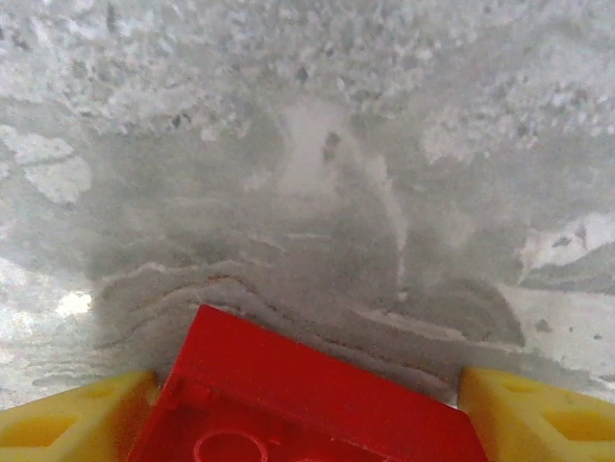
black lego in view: 0
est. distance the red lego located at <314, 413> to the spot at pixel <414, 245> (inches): 1.4
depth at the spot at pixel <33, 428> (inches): 2.8
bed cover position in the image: no bed cover in view
